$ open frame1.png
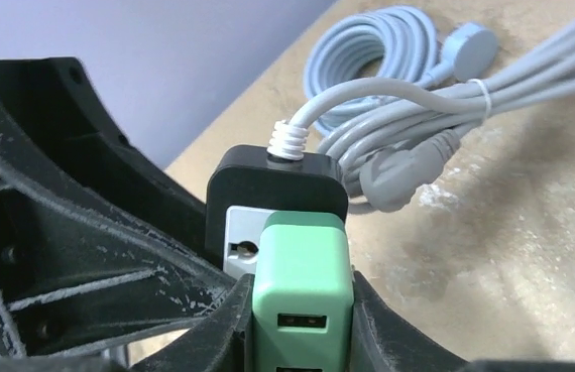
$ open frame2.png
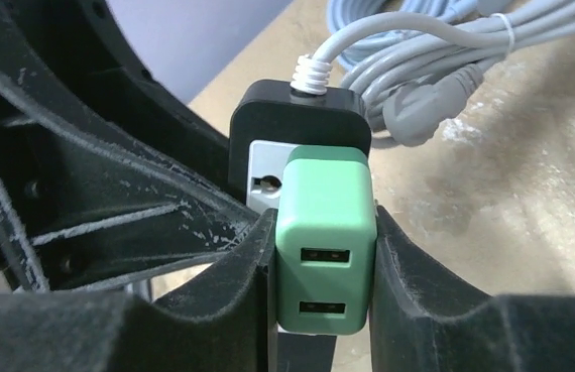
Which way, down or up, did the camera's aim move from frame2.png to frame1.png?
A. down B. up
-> B.
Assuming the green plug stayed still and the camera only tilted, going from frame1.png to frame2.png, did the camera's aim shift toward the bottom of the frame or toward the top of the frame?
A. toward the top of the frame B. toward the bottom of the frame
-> B.
